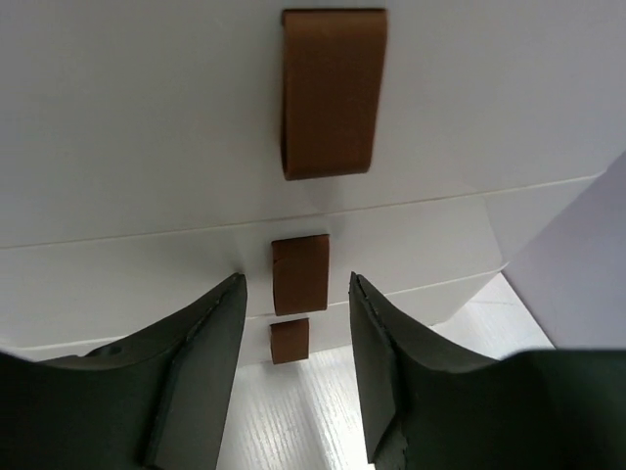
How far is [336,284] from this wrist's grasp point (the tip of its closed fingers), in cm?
2.6

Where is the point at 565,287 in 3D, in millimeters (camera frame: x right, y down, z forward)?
(170, 31, 256)

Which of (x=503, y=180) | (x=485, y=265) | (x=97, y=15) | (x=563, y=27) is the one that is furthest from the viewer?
(x=485, y=265)

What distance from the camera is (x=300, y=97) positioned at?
0.258 feet

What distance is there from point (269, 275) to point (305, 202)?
44mm

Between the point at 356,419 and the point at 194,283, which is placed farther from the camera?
the point at 356,419

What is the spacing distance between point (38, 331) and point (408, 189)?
0.15 metres

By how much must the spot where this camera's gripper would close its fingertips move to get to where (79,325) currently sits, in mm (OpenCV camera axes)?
(-87, 17, 1)

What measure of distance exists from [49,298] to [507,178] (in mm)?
162

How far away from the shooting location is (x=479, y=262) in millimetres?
188

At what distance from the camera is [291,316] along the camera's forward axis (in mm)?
183

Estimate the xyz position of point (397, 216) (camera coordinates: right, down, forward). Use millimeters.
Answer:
(30, -8, 134)

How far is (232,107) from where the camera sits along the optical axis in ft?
0.27

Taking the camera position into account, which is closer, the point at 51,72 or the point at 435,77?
the point at 51,72

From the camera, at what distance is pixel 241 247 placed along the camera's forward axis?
12.9 cm

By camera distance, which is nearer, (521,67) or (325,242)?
(521,67)

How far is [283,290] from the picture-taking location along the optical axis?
144 millimetres

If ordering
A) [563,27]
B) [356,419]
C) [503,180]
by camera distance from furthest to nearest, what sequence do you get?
[356,419] > [503,180] > [563,27]

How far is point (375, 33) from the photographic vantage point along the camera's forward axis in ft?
0.24

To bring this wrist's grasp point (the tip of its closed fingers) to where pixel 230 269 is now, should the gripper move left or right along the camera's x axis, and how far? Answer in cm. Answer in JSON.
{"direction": "left", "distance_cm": 2.4}

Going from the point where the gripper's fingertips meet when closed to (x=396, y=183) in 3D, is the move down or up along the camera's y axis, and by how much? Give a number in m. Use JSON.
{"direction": "up", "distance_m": 0.034}

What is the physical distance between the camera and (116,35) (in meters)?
0.07

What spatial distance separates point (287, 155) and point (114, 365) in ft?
0.18

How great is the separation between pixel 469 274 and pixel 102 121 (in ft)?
0.58

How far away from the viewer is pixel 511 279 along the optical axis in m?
0.30

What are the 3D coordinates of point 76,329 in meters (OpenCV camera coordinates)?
(-0.096, 0.036, 0.153)

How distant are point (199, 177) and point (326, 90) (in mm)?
41
